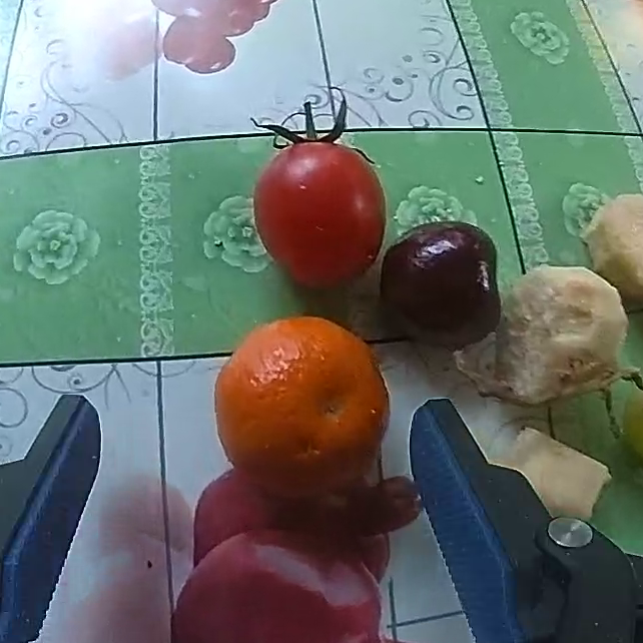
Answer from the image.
| depth at the red tomato at (319, 209) | 0.132 meters. |
| estimated width of the dark plum at (439, 277) | 0.027 meters. |
